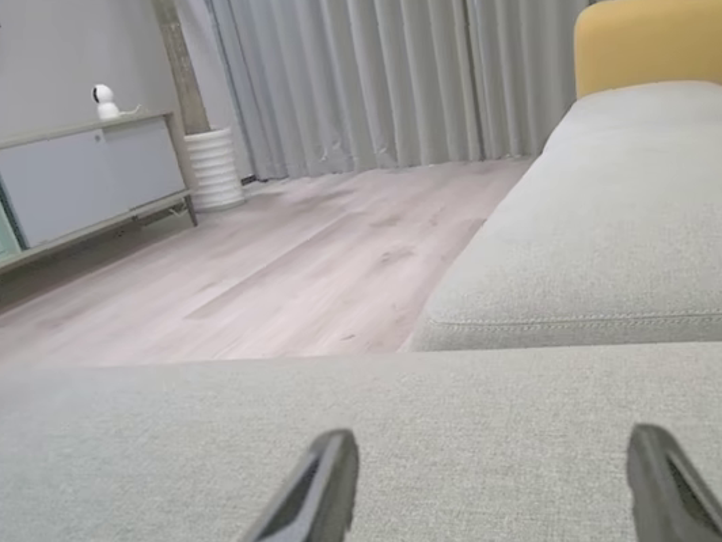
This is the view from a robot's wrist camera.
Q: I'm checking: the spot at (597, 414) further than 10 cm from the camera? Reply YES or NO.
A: YES
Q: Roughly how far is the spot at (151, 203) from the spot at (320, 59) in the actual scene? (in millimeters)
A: 1484 mm
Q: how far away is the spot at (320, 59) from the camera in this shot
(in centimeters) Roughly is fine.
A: 405 cm
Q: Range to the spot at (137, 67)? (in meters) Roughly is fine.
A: 3.55 m
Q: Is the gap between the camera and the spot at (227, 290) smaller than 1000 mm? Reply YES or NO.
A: NO
